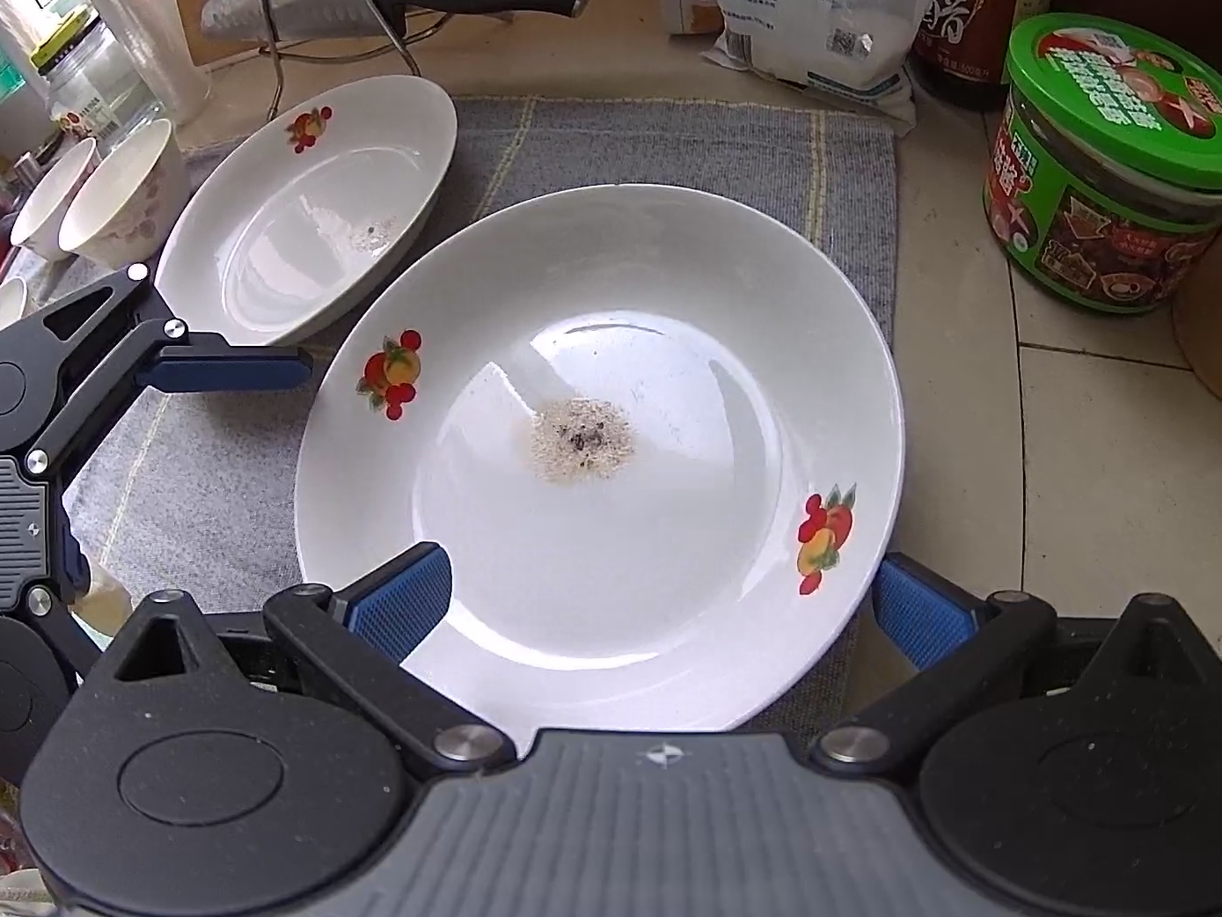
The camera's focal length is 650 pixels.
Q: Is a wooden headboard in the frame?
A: nope
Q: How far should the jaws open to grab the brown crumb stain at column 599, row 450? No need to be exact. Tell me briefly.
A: Width-wise, the brown crumb stain at column 599, row 450 comes in at 3 cm.
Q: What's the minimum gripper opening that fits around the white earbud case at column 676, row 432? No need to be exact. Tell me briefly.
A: There isn't a white earbud case in this view.
